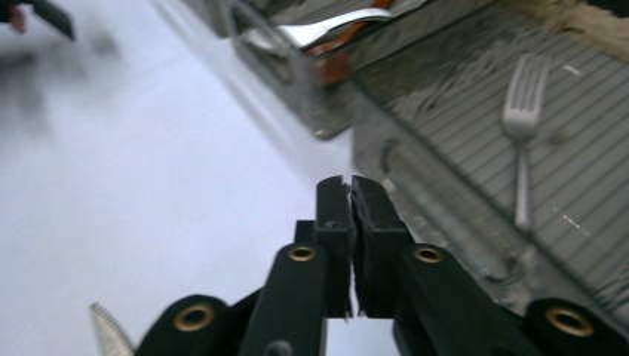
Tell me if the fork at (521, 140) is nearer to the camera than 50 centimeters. yes
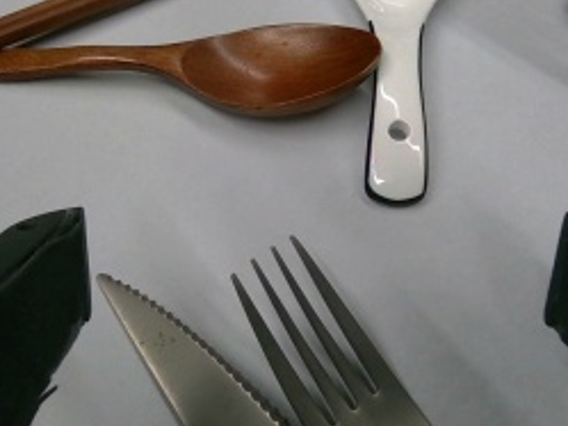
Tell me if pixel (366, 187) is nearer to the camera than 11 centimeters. no
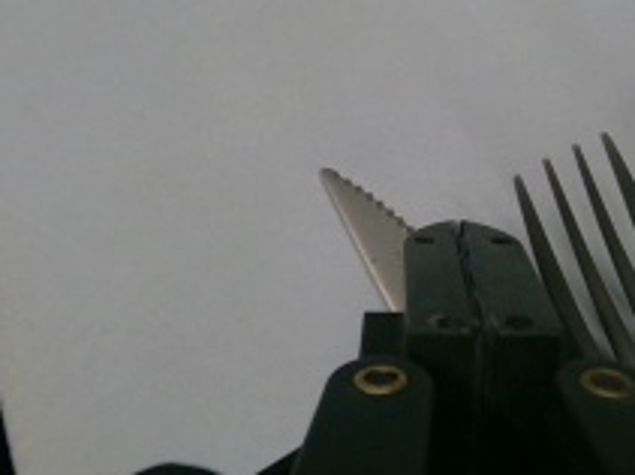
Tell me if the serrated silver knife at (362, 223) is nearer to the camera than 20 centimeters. yes
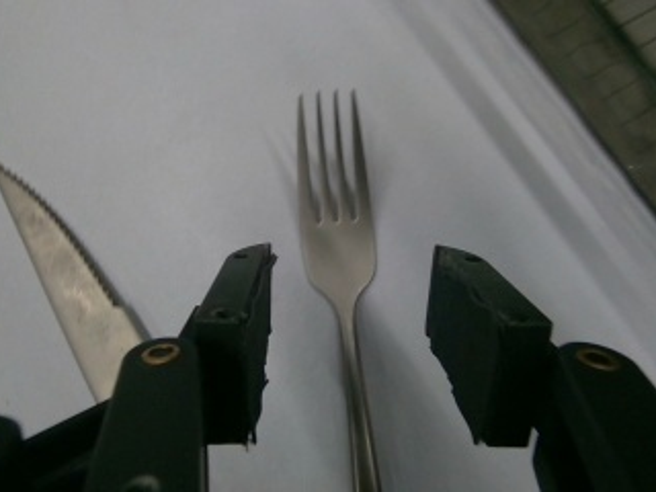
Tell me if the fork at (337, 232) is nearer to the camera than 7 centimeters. no
